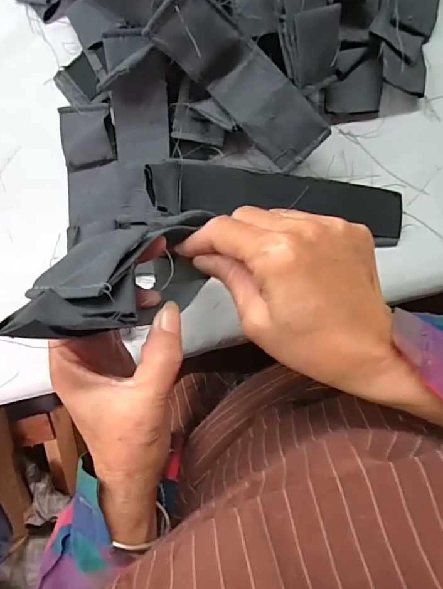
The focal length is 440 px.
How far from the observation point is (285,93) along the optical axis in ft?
1.024

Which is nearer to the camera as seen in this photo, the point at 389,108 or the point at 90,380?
the point at 90,380

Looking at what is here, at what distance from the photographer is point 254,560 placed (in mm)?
179

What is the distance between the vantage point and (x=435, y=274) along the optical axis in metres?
0.364

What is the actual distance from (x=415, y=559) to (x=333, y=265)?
5.07 inches

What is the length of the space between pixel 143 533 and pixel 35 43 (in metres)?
0.414

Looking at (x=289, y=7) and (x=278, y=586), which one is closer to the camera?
(x=278, y=586)

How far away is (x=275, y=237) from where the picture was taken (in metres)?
0.217

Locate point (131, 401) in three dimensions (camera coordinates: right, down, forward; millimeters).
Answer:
(-45, 53, 218)

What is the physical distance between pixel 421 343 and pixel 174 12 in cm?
25.4

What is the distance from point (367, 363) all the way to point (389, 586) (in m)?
0.092

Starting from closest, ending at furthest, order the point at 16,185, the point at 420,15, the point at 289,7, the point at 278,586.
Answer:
1. the point at 278,586
2. the point at 289,7
3. the point at 420,15
4. the point at 16,185

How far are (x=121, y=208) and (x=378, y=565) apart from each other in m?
0.298

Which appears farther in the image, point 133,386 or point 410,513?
point 133,386

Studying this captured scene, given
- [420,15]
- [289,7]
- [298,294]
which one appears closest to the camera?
[298,294]

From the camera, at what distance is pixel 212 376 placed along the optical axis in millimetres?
432

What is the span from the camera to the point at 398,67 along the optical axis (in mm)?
337

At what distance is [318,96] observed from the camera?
1.210ft

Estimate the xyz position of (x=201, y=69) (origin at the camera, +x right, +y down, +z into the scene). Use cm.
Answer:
(-1.5, -16.2, 31.3)

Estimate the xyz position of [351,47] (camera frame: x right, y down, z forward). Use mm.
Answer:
(104, -199, 356)

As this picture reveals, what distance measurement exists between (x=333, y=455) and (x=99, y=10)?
39.3cm

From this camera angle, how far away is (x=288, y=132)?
1.069 feet

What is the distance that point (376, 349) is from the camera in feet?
0.729
